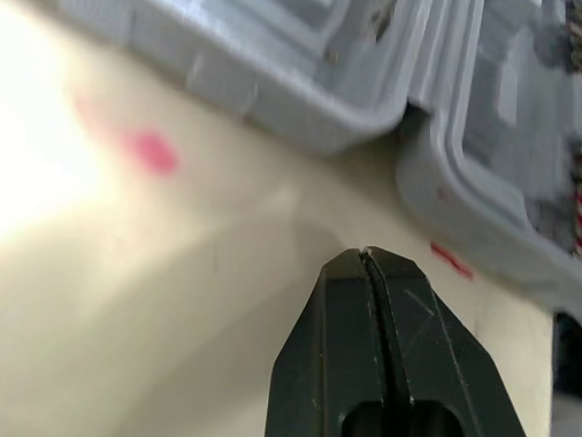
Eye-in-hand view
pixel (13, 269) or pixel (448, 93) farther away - pixel (448, 93)
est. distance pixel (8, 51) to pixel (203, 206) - 43 millimetres
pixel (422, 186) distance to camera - 98 millimetres
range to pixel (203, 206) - 90 millimetres
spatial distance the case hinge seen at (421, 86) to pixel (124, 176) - 64 millimetres
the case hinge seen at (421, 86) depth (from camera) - 98 millimetres
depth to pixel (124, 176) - 85 millimetres
